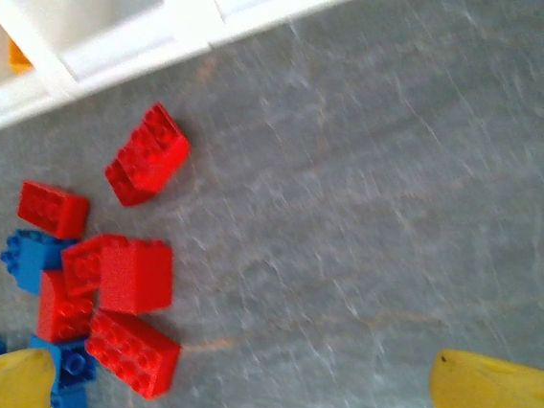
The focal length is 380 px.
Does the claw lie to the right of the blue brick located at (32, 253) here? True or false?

true

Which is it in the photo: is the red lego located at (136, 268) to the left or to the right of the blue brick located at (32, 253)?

right

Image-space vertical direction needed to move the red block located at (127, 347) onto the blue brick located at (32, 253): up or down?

up

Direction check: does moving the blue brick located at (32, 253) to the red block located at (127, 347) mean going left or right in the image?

right

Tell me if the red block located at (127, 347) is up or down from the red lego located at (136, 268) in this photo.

down

